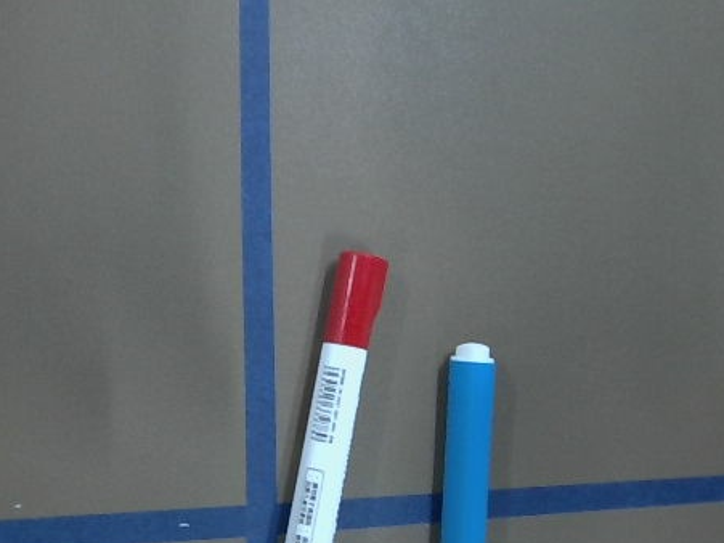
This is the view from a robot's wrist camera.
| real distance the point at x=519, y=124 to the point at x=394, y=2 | 6.4 cm. |
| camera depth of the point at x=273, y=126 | 25.2 cm. |
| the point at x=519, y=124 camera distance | 28.0 cm. |
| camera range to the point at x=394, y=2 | 26.9 cm. |
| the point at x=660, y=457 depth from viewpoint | 28.6 cm. |
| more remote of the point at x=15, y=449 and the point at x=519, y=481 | The point at x=519, y=481. |
